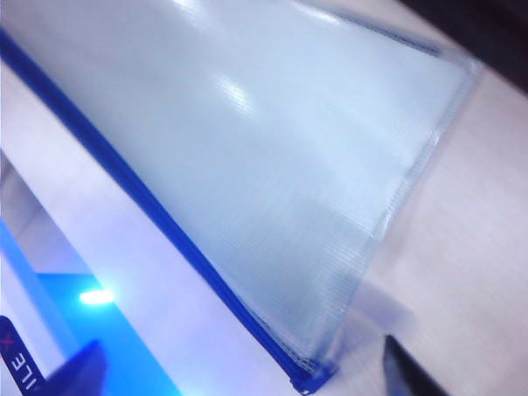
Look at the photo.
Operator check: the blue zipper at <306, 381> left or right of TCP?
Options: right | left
right
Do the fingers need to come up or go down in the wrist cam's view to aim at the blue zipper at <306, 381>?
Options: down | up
down
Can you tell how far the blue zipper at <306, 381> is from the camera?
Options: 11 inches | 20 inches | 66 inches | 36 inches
11 inches
